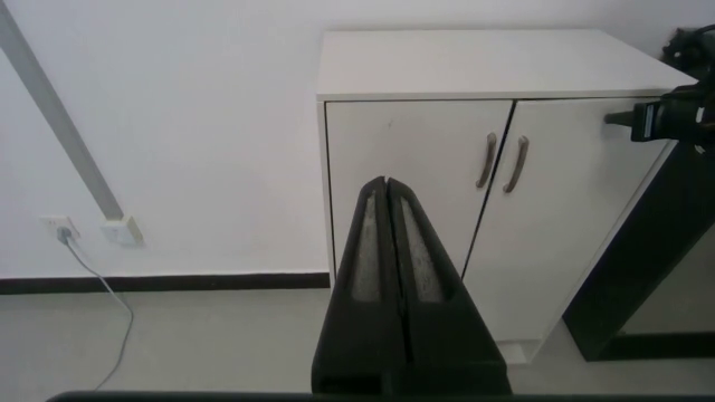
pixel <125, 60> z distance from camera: 665 mm.
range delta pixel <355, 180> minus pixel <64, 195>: -355 mm.
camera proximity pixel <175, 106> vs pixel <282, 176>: Pixel <175, 106>.
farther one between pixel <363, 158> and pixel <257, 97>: Pixel <257, 97>.
